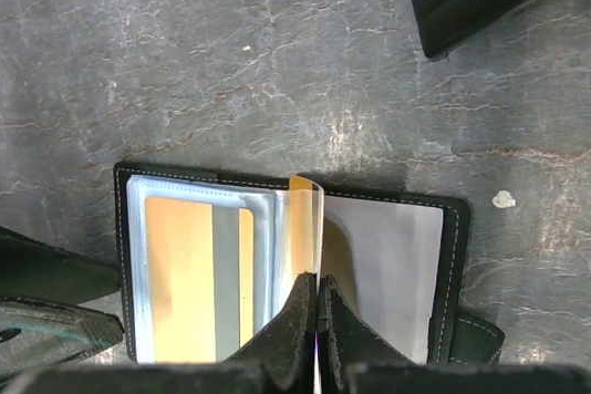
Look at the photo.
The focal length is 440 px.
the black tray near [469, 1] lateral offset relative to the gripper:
right by 4 centimeters
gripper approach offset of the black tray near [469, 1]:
2 centimeters
